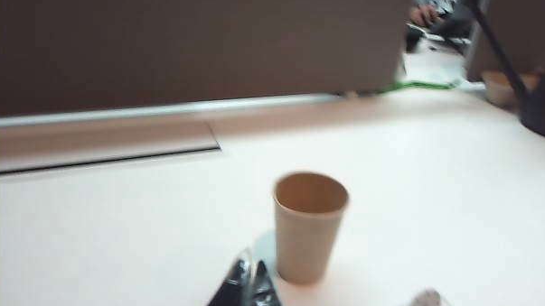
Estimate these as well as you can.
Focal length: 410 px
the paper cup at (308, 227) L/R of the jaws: Right.
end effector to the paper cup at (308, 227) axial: 20.1cm.
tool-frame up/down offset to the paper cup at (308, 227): Down: 18.2cm.
